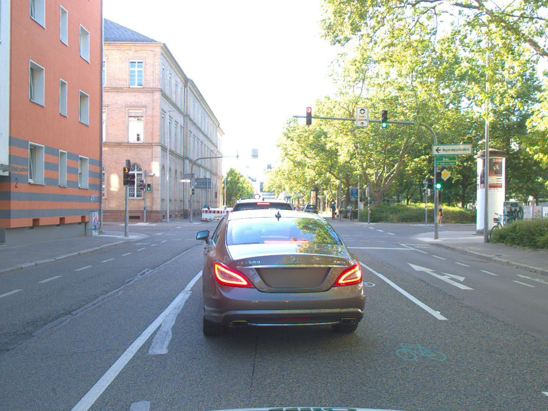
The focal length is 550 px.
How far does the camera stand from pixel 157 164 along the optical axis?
44.2m

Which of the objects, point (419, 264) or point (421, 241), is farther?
point (421, 241)

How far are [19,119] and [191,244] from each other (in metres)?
7.62

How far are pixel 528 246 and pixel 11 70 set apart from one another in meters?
18.2

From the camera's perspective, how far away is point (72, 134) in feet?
76.9

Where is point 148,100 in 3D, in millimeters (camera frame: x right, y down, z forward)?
(-10046, -7966, 44305)

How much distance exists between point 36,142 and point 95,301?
12733mm

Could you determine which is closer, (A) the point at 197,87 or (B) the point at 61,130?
(B) the point at 61,130

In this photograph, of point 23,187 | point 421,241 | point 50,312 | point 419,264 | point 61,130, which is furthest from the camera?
point 421,241

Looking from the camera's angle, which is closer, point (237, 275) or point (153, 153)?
point (237, 275)

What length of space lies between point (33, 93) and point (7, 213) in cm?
489

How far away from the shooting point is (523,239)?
19.8 metres

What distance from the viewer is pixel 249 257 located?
226 inches

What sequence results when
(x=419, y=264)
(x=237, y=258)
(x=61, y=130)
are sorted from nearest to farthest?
1. (x=237, y=258)
2. (x=419, y=264)
3. (x=61, y=130)

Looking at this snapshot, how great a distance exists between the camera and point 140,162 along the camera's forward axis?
44292mm

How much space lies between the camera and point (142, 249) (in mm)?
19706

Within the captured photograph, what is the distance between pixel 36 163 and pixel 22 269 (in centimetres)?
798

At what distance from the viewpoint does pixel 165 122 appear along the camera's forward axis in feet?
154

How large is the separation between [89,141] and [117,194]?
63.1 feet

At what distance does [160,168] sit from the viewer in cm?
4440

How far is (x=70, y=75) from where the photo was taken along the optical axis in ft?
75.5

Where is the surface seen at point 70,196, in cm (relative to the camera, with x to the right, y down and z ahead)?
(-847, -34, 2309)

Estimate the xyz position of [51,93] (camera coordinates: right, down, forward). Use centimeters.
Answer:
(-845, -406, 2115)
